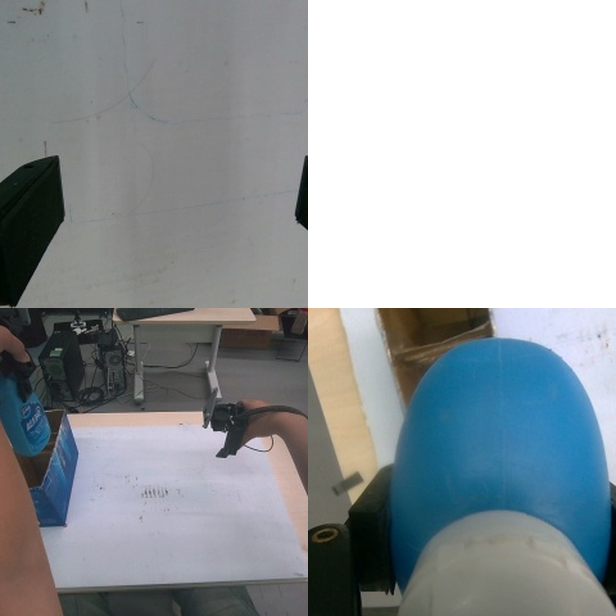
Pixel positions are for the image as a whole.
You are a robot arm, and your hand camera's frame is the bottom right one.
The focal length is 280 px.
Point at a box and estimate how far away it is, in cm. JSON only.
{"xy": [433, 334], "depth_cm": 41.1}
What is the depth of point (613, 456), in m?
0.424
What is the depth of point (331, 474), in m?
1.259
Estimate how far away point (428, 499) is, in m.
0.070
